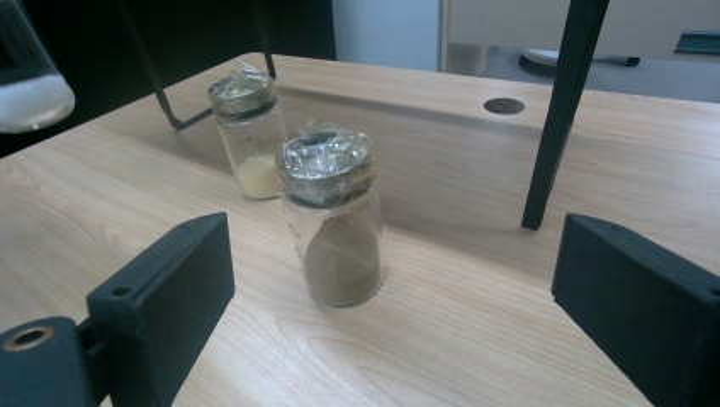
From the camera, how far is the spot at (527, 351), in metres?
0.277 m.
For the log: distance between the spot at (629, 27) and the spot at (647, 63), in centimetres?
94.2 cm.
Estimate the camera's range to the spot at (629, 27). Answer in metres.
1.299 m.
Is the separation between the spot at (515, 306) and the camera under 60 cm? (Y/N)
Y.
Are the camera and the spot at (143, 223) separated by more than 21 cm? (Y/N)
Y.
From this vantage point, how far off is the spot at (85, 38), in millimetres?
959 mm.
